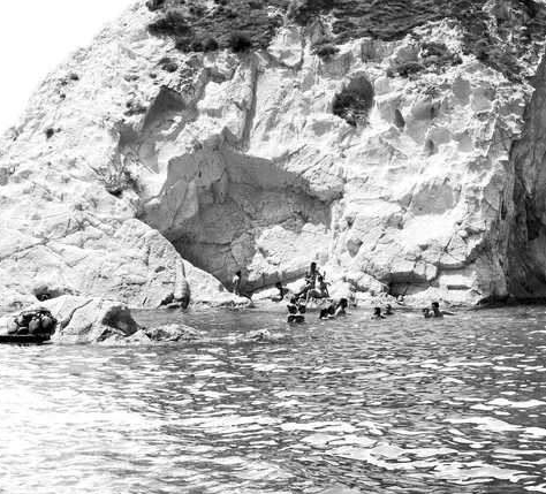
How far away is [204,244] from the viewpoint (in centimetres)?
4933

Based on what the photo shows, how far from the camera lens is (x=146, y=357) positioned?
24710 millimetres

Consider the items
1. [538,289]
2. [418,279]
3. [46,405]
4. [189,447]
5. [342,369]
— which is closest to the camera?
[189,447]

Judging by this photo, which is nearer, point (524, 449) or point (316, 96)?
point (524, 449)

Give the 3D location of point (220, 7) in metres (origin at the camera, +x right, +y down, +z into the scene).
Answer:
(-3.25, -14.86, 54.79)

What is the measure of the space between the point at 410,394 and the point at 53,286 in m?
30.3

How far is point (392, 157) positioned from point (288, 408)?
31203 mm

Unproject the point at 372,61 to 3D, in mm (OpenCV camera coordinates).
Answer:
(5595, -10410, 49462)

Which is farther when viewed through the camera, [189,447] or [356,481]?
[189,447]

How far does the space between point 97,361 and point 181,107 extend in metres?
28.7

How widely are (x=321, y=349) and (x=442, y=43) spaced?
92.6 ft

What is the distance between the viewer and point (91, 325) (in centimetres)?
2952

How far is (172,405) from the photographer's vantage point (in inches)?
687

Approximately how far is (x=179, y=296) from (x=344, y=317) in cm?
1063

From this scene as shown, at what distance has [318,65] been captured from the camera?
165 feet

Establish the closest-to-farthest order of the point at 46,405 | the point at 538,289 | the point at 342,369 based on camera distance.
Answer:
the point at 46,405 → the point at 342,369 → the point at 538,289

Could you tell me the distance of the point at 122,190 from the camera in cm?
4809

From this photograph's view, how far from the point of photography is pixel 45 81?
56112 millimetres

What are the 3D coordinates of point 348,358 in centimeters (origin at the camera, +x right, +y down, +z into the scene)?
(202, 300, 2356)

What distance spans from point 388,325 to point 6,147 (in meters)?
30.9

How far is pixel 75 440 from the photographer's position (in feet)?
48.0

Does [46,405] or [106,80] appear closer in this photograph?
[46,405]

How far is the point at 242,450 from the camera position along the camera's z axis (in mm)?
13637
